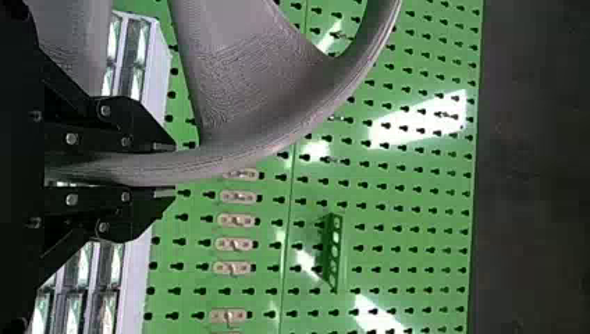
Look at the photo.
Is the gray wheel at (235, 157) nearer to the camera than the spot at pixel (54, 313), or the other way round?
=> The gray wheel at (235, 157).
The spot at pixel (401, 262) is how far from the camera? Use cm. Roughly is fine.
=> Approx. 73 cm.
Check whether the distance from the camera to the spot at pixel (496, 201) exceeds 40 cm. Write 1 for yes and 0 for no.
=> 1
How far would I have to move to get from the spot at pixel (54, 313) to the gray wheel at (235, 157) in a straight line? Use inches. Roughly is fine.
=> Approx. 19 in.
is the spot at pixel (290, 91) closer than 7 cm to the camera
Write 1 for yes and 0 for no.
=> 0
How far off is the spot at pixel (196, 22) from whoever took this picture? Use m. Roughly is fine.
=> Approx. 0.13 m.
